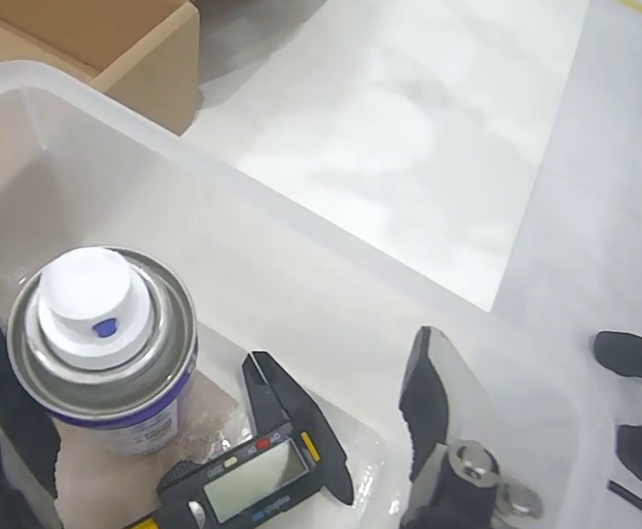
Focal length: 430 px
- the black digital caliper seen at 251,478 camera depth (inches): 6.1
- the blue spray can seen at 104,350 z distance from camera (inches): 3.3
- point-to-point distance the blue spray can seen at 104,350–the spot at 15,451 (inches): 1.1
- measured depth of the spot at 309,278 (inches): 5.5
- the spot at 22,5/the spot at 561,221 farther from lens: spot at 561,221
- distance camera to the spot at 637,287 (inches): 53.0
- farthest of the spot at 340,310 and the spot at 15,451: spot at 340,310
